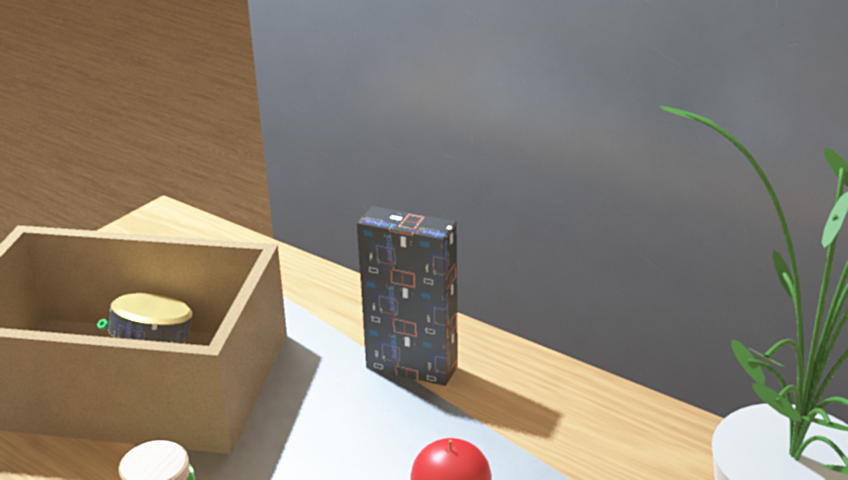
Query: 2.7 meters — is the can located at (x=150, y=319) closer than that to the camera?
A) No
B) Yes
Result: B) Yes
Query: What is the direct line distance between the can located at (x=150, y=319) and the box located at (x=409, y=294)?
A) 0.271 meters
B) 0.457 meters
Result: A) 0.271 meters
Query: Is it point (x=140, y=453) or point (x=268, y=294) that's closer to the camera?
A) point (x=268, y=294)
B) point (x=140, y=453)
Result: B) point (x=140, y=453)
